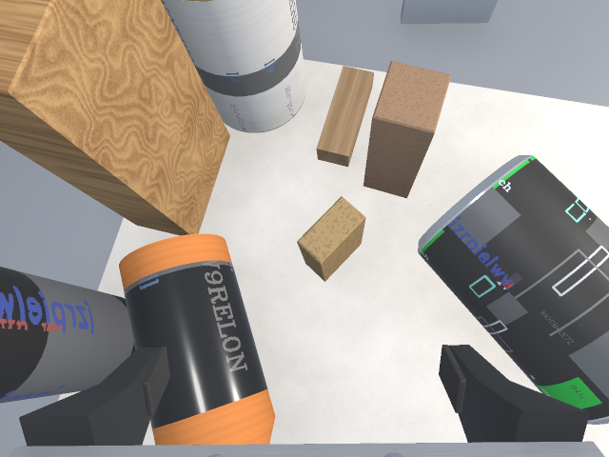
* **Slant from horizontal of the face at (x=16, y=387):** 90 deg
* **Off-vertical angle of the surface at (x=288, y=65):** 0 deg
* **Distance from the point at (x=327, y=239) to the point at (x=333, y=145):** 81 mm
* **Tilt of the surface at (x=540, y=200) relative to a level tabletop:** 13 deg
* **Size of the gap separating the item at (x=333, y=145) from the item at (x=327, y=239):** 40 mm
